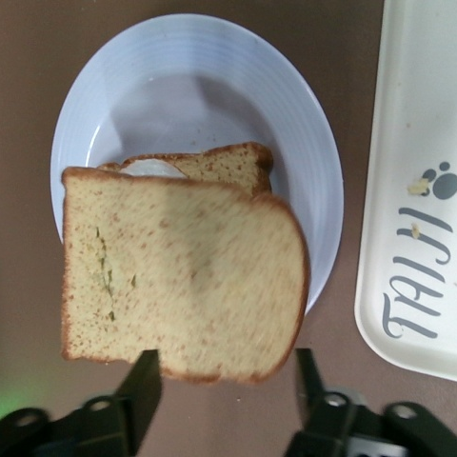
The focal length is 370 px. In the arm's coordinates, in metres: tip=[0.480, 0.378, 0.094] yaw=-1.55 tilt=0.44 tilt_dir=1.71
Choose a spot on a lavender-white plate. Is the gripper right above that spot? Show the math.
Lavender-white plate: at (210, 86)
Spot straight below the gripper: (254, 336)
Gap right in the picture: about -0.044 m
Gap up in the picture: about 0.135 m
Picture right, in the arm's axes = (cos(yaw), sin(yaw)) = (cos(-1.55), sin(-1.55)) = (0.021, -1.000)
Picture up, in the arm's axes = (-sin(yaw), cos(yaw)) = (1.000, 0.021)
Move = gap right * picture right + gap up * picture up = -0.044 * (0.021, -1.000) + 0.135 * (1.000, 0.021) = (0.134, 0.047) m
Goal = tip + move = (0.480, 0.378) + (0.134, 0.047) = (0.614, 0.425) m
Distance to move = sqrt(0.134^2 + 0.047^2) = 0.142 m
Lined up (within 0.02 m)? 0.142 >= 0.02, so no
